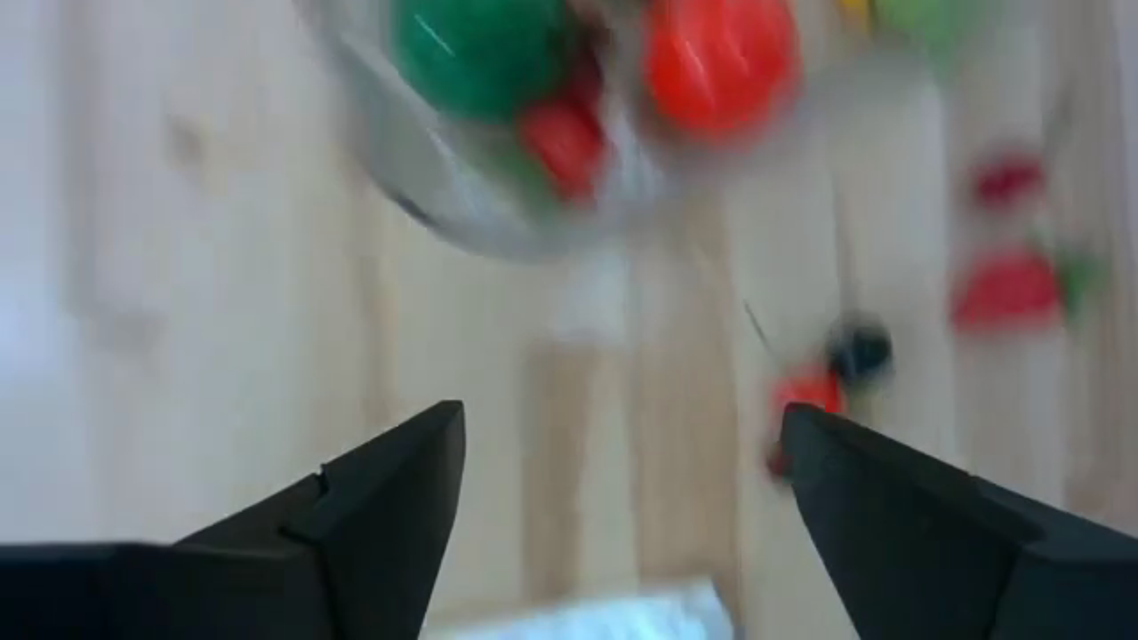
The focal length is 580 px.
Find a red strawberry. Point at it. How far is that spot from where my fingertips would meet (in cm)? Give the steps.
Where the fingertips would meet: at (627, 426), depth ≈ 11.0 cm
Red strawberry: at (1009, 299), depth ≈ 21.0 cm
Ahead = object depth − fingertip depth = 21.0 − 11.0 = 10.0 cm
Right of the fingertips ≈ 15.0 cm
Down from the fingertips ≈ -2.9 cm
Total distance = √(ahead² + right² + down²) = √(10.0² + 15.0² + (-2.9)²) = 18.3 cm
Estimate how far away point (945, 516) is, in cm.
6.7
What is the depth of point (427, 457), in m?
0.085
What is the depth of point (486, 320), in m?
0.228
